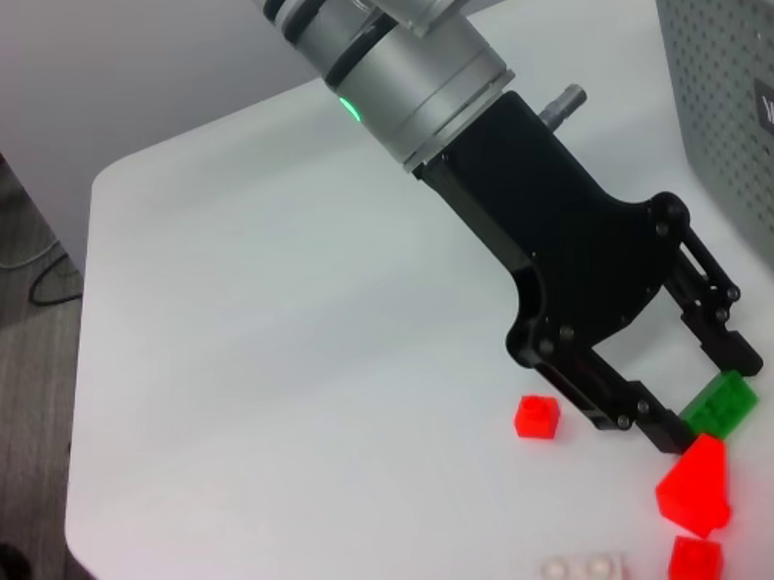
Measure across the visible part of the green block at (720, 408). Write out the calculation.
Actual size ≈ 1.9 cm
Edge pixels: (703, 390), (737, 425)
Apparent size = √((737 - 703)² + (425 - 390)²) = 49 px
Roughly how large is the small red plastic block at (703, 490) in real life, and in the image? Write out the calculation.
Actual size ≈ 2.8 cm
Edge pixels: (677, 523), (726, 464)
Apparent size = √((726 - 677)² + (523 - 464)²) = 77 px
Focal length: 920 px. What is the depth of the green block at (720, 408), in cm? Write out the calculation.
Distance from the camera = focal length × actual size / apparent size = 920 × 1.9 / 49 = 35.7 cm
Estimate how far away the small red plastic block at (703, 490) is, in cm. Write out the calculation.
Distance from the camera = focal length × actual size / apparent size = 920 × 2.8 / 77 = 33.5 cm
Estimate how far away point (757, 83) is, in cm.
35.1
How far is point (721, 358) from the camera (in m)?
0.382
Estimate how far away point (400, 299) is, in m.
0.495
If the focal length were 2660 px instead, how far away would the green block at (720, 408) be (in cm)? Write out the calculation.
Distance from the camera = focal length × actual size / apparent size = 2660 × 1.9 / 49 = 103.1 cm
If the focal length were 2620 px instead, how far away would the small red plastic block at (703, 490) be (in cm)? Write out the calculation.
Distance from the camera = focal length × actual size / apparent size = 2620 × 2.8 / 77 = 95.3 cm
